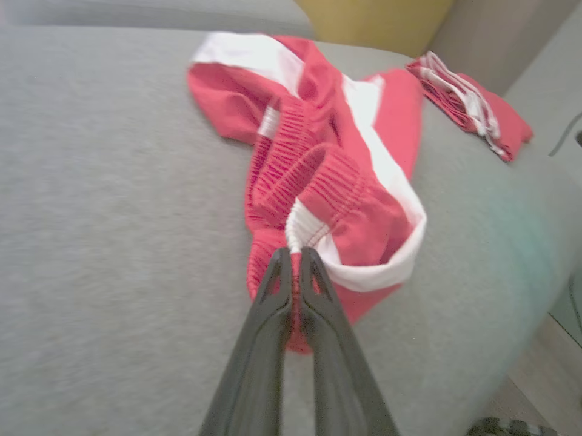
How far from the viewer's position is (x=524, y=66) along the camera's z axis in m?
0.771

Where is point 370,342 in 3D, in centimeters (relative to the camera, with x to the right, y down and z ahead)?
(4.7, 7.4, 17.2)

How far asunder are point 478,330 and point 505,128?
0.362 meters

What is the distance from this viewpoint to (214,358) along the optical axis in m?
0.138

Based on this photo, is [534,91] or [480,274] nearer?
[480,274]

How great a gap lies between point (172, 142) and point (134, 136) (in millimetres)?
25

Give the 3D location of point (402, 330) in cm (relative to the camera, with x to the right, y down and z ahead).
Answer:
(7.1, 7.2, 18.5)

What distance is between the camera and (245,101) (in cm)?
22.8

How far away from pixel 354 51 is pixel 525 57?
0.564m

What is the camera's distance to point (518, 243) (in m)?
0.294

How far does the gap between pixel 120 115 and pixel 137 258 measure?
0.123 m

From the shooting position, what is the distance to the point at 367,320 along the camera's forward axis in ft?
0.587

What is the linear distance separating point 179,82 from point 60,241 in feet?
0.592

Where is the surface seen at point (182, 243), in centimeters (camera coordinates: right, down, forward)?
(-6.1, 1.5, 16.7)

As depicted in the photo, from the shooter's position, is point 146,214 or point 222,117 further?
point 222,117

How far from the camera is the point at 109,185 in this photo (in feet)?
0.576

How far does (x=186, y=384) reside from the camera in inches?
5.06

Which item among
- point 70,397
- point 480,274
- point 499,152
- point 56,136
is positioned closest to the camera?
point 70,397

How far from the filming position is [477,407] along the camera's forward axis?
0.593 feet

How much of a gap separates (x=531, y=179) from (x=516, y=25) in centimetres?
54.1

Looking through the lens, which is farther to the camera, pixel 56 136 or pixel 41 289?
pixel 56 136

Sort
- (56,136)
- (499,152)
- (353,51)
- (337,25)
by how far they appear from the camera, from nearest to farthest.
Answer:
1. (56,136)
2. (499,152)
3. (353,51)
4. (337,25)

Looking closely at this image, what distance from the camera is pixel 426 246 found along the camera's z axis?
23.4 centimetres
